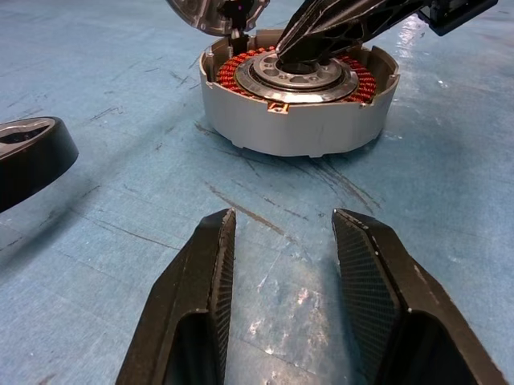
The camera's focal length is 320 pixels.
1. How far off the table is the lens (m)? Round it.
approx. 0.10 m
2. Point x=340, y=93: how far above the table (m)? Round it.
approx. 0.03 m
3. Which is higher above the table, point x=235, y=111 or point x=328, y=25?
point x=328, y=25
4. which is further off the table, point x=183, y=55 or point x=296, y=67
point x=296, y=67
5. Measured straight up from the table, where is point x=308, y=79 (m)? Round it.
approx. 0.03 m
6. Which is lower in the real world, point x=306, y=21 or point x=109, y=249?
point x=109, y=249
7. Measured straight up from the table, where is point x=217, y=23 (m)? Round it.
approx. 0.04 m
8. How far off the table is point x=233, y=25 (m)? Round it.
approx. 0.04 m
